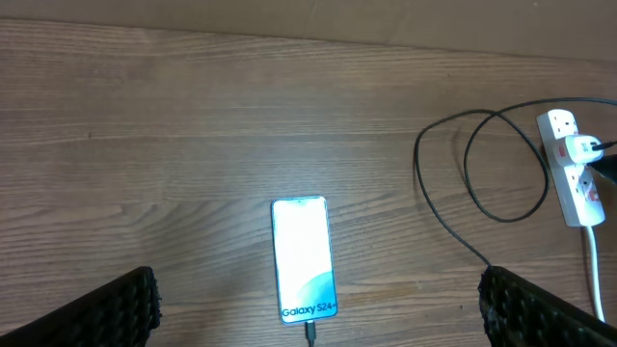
### What is the longest measurement of the phone?
1. 0.30 metres 2. 0.08 metres 3. 0.16 metres 4. 0.04 metres
3

### What's the depth to the socket?
1. 0.53 metres 2. 0.94 metres 3. 0.29 metres 4. 1.68 metres
1

### Find the true width of the phone.
1. 0.08 metres 2. 0.04 metres
1

### Compute the depth of the phone in camera coordinates.
1. 0.92 metres 2. 0.42 metres
2

### Kindly provide the distance between the phone at (303,250) and the socket at (575,186).
1. 0.22 metres 2. 2.19 metres 3. 1.03 metres 4. 0.48 metres
4

